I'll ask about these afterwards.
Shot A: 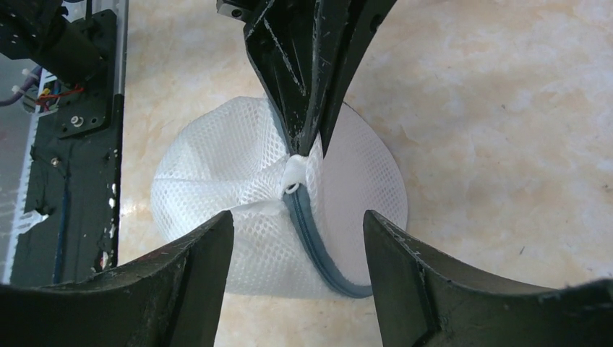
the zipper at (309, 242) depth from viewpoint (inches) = 6.1
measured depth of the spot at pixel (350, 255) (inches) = 7.5
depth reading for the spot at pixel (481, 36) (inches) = 12.3
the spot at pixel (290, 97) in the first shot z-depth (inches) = 6.9
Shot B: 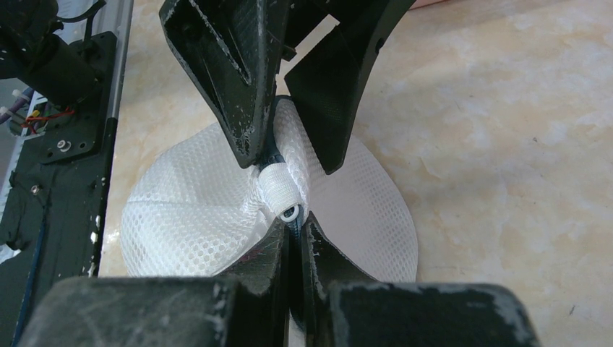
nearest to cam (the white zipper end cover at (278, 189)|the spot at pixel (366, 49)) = white zipper end cover at (278, 189)
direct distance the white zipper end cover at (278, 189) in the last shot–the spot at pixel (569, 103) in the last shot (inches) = 10.9
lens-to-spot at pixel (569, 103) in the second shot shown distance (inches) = 10.3
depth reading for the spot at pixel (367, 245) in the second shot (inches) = 8.2
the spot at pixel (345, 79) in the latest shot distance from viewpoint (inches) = 7.1
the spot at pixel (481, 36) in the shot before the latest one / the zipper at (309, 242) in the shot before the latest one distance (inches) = 11.5
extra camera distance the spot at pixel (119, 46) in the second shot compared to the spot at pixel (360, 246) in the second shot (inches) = 8.6
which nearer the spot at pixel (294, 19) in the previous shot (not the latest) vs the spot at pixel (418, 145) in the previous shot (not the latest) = spot at pixel (294, 19) in the previous shot (not the latest)
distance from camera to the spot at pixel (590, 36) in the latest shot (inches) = 11.2
